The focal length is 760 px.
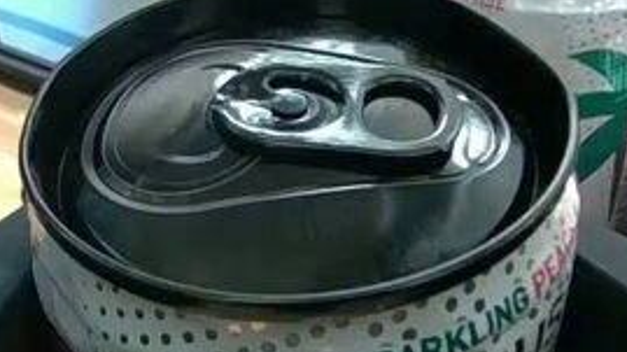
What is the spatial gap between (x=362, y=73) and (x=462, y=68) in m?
0.014

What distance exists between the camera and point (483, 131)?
8.4cm

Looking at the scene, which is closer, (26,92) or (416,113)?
(416,113)

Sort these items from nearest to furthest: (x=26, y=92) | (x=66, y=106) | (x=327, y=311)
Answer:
(x=327, y=311) → (x=66, y=106) → (x=26, y=92)

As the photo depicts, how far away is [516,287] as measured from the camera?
0.237 ft

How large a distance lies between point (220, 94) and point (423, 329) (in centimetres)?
3.4

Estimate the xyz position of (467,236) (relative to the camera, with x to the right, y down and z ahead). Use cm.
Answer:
(1.4, 0.5, 7.4)

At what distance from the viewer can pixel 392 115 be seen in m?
0.084

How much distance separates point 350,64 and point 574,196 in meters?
0.028

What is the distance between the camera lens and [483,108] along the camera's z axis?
8.8 cm

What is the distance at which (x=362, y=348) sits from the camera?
67mm

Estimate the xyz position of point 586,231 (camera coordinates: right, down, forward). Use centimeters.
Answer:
(3.1, 0.6, 9.1)

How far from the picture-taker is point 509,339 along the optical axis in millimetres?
74

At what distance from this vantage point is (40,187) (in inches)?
2.98

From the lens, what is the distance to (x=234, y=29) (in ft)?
0.319

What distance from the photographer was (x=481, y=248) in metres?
0.068

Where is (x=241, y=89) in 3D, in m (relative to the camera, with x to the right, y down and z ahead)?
(-0.008, -0.010, 0.085)

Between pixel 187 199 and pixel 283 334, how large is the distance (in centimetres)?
1.8

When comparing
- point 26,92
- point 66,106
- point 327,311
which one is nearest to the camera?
point 327,311

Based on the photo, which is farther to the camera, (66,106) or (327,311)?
(66,106)

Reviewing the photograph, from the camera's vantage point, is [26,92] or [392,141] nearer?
[392,141]

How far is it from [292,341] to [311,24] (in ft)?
0.155
